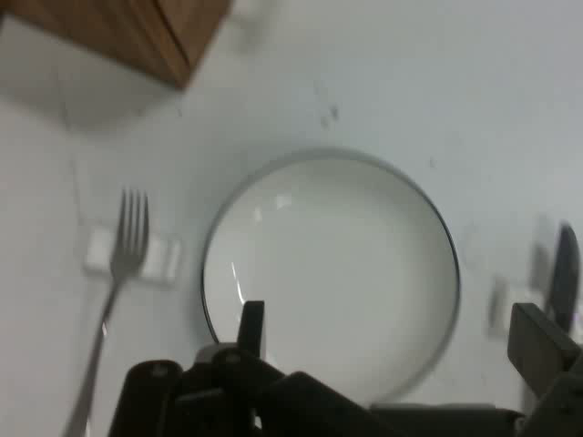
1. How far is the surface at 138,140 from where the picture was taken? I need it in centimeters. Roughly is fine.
46 centimeters
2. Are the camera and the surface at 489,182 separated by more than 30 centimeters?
yes
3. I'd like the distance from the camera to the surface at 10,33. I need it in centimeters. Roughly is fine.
49 centimeters
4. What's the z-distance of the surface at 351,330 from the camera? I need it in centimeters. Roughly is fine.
41 centimeters
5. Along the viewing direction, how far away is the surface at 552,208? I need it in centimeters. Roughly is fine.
42 centimeters
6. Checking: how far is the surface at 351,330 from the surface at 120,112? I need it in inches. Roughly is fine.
10 inches
